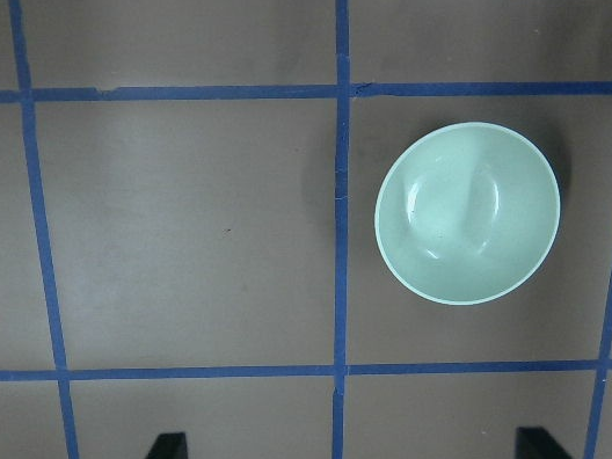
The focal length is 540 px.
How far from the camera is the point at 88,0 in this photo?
0.407 metres

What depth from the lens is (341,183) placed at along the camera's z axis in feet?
1.448

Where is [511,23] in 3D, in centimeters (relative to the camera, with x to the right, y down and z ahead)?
(15.7, -15.7, 41.5)

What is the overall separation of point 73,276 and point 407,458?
345mm

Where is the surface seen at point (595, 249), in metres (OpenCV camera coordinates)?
(0.247, 0.017, 0.458)

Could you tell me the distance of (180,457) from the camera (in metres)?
0.136

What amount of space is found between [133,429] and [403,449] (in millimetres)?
252

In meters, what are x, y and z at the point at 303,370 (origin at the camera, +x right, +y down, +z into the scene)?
(-0.003, 0.126, 0.479)

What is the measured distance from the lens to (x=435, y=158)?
427 millimetres

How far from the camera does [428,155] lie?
42.4 centimetres

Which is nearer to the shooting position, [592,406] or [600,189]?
[600,189]

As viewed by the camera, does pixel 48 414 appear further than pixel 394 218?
Yes

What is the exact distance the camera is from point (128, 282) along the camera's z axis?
0.457 meters

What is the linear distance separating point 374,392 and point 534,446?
367mm

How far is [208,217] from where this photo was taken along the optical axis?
0.445 m

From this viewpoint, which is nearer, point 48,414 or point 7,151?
point 7,151

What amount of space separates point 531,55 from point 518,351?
0.252 m

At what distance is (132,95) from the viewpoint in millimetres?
422

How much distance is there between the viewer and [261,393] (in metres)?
0.484

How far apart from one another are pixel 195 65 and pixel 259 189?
0.107 meters

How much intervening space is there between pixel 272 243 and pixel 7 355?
0.256m
